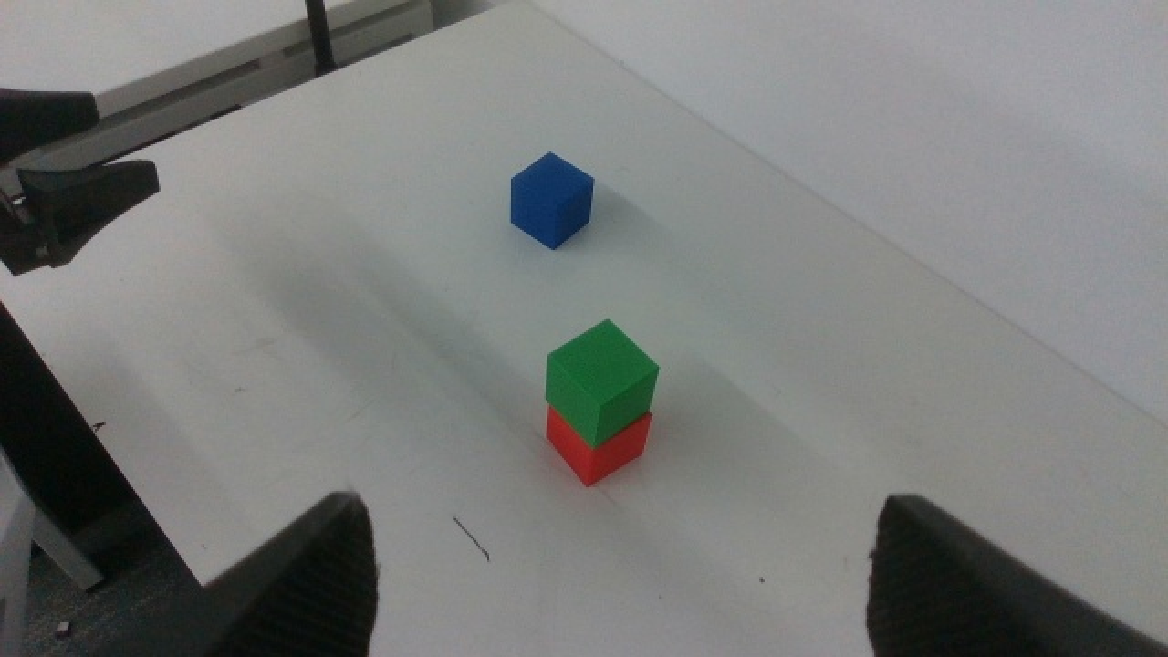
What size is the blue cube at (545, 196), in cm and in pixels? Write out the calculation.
Actual span ≈ 7.4 cm
Opposite edges: (514, 175), (587, 224)
Span in pixels = √((587 - 514)² + (224 - 175)²) = 88 px
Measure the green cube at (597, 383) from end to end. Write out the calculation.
Actual span ≈ 6.7 cm
Opposite edges: (563, 417), (636, 345)
Span in pixels = √((636 - 563)² + (417 - 345)²) = 103 px
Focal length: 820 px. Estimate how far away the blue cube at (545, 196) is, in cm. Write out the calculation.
Depth = focal length · actual span / span in pixels = 820 · 7.4 / 88 = 69.0 cm
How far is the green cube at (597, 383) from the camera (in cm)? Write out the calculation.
Depth = focal length · actual span / span in pixels = 820 · 6.7 / 103 = 53.3 cm
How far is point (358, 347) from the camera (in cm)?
61.7
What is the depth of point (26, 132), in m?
0.488
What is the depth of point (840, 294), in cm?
68.7
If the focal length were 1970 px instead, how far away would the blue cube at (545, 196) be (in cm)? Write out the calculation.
Depth = focal length · actual span / span in pixels = 1970 · 7.4 / 88 = 165.7 cm
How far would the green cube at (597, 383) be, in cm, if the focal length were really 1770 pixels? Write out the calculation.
Depth = focal length · actual span / span in pixels = 1770 · 6.7 / 103 = 115.1 cm
